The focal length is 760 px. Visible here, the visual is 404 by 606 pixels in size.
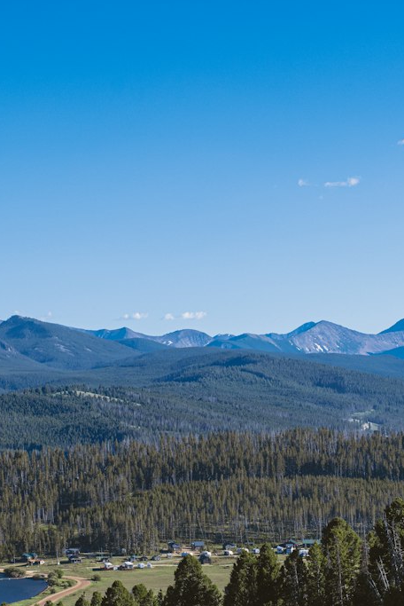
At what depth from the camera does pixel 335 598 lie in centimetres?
4039

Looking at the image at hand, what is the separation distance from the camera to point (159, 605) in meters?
51.1

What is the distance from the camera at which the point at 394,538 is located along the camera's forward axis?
4145cm

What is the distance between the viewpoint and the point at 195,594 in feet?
150

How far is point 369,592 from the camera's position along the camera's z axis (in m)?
40.7

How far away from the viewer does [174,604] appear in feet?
151

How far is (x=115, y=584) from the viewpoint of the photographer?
49.2 metres
